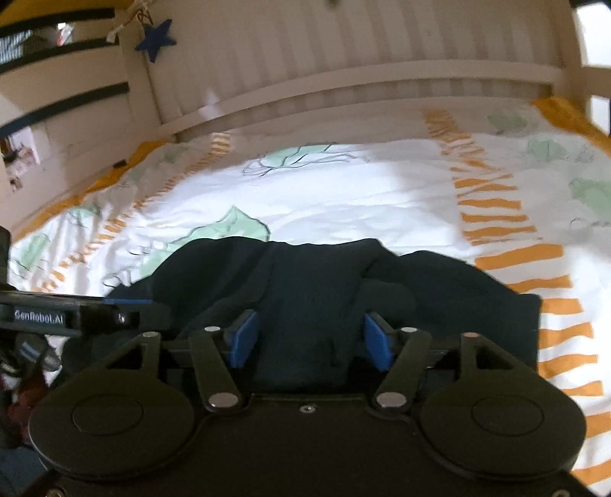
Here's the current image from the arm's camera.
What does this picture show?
A gripper with two fingers is in front of a crumpled dark cloth lying on a bed with a patterned white cover and a pale wooden frame.
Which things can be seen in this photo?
A black gripper, a dark cloth, a patterned bed cover, a pale bed frame and a hanging blue star.
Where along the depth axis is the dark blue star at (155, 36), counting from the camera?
90.9 centimeters
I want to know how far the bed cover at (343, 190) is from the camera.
46.3 centimeters
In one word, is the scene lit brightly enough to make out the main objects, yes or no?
Yes
